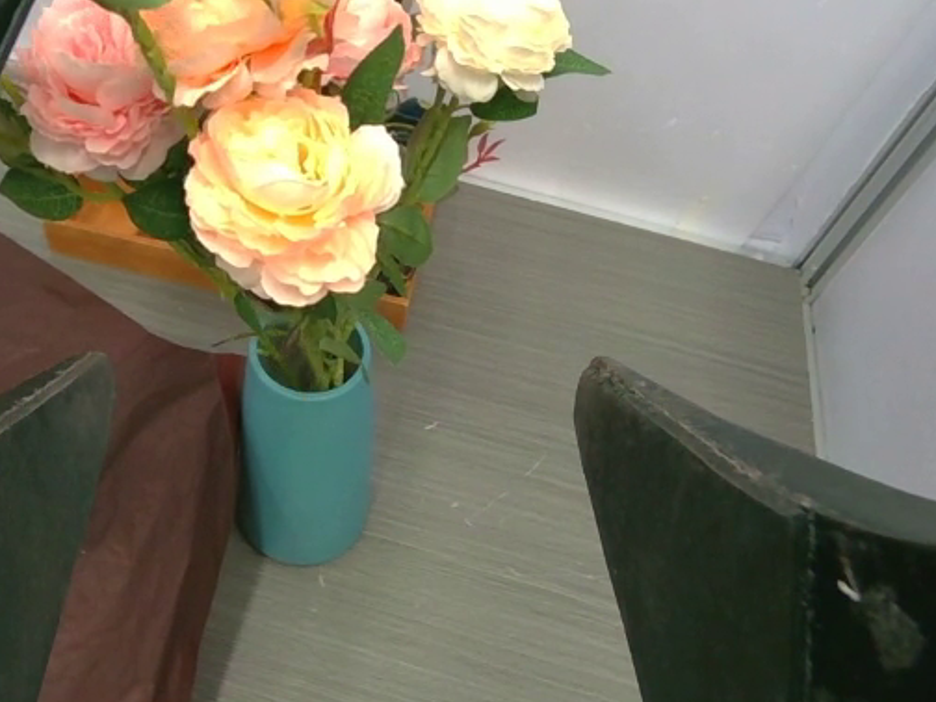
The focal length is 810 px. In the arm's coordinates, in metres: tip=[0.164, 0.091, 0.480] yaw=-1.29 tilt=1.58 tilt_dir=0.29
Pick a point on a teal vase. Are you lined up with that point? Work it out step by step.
Teal vase: pixel (305, 504)
Going straight down, the gripper lands: below the image
Error right in the image ≈ 0.003 m
Error up in the image ≈ 0.147 m
Image right, in the arm's axes = (cos(yaw), sin(yaw)) = (cos(-1.29), sin(-1.29)) = (0.277, -0.961)
Image up, in the arm's axes = (-sin(yaw), cos(yaw)) = (0.961, 0.277)
Move = error right × image right + error up × image up = 0.003 × (0.277, -0.961) + 0.147 × (0.961, 0.277) = (0.142, 0.038) m
Goal = tip + move = (0.164, 0.091) + (0.142, 0.038) = (0.306, 0.129) m
Length of the move = √(0.142² + 0.038²) = 0.147 m
Lined up (within 0.02 m)? 0.147 ≥ 0.02, so no
